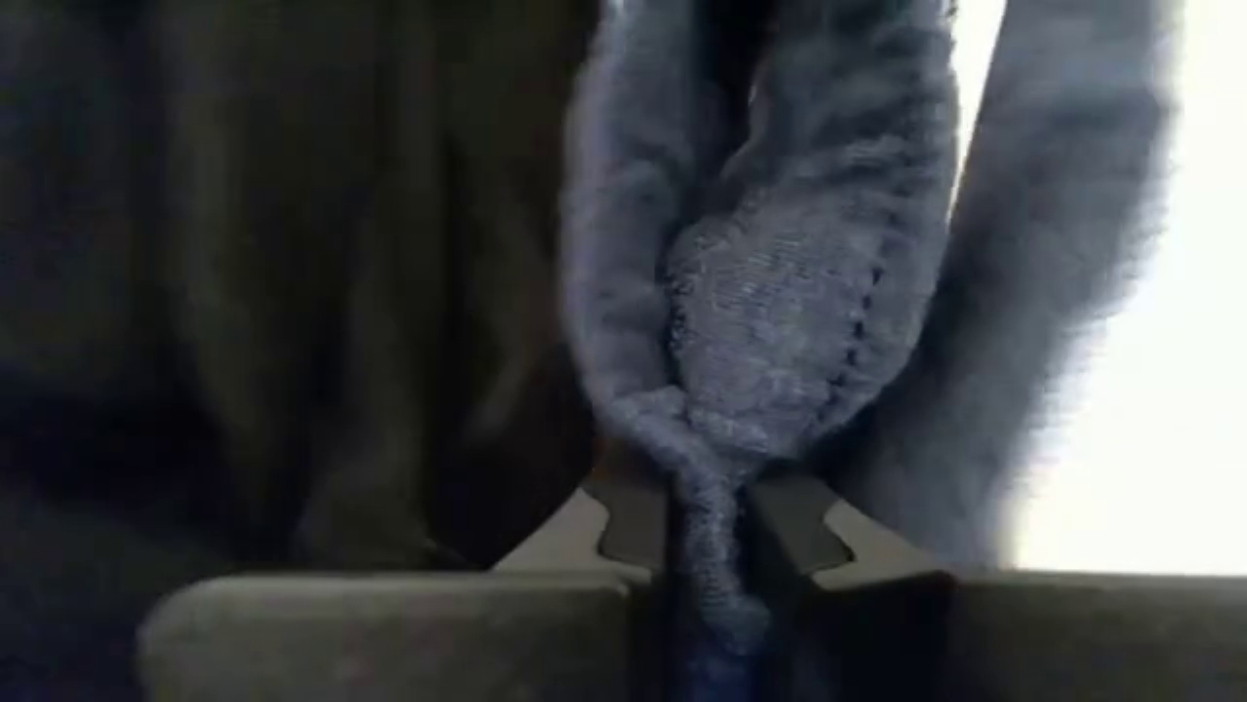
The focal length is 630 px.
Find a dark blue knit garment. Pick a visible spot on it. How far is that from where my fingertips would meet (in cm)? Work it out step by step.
Where the fingertips would meet: at (684, 461), depth: about 10.9 cm
Dark blue knit garment: at (755, 207), depth: about 9.5 cm
Forward = object depth - fingertip depth = 9.5 - 10.9 = -1.4 cm
Right of the fingertips: about 0.9 cm
Down from the fingertips: about -4.0 cm
Straight-line distance = sqrt(forward^2 + right^2 + down^2) = sqrt((-1.4)^2 + 0.9^2 + (-4.0)^2) = 4.3 cm
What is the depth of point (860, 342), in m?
0.09
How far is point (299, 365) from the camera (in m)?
0.12
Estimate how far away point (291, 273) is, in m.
0.12
